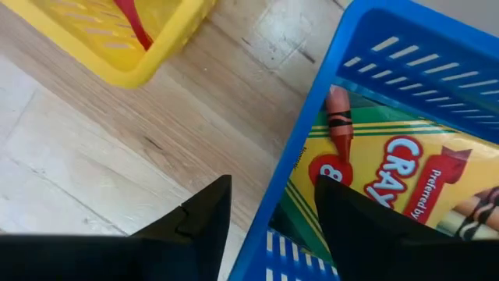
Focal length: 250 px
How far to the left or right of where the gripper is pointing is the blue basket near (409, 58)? Roughly 0.043 meters right for the blue basket near (409, 58).
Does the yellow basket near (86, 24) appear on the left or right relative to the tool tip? Left, as far as I can tell.
